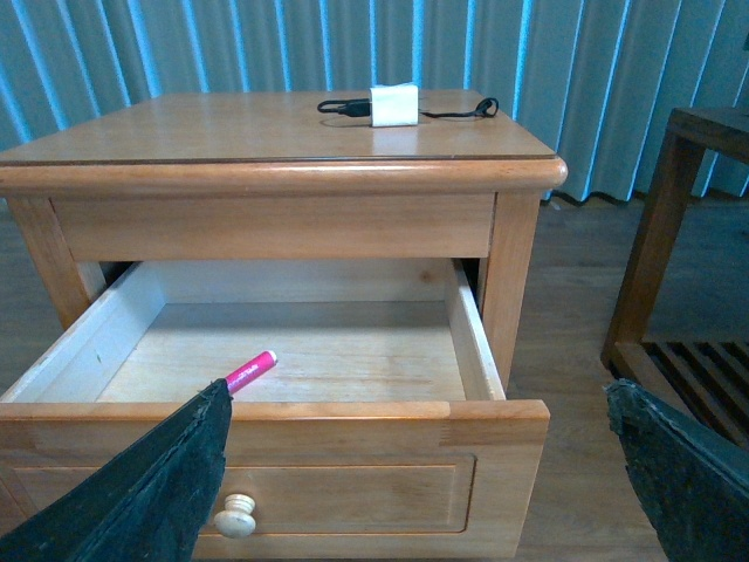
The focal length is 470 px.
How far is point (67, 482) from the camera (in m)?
0.291
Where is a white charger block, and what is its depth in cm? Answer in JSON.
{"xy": [393, 102], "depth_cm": 45.9}
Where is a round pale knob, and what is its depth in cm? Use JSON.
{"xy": [235, 523], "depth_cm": 27.7}
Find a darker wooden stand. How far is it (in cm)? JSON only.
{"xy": [706, 374], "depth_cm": 79.7}
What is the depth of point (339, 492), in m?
0.291
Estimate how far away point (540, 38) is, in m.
1.431
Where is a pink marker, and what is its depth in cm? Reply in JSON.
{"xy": [259, 365], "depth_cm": 44.9}
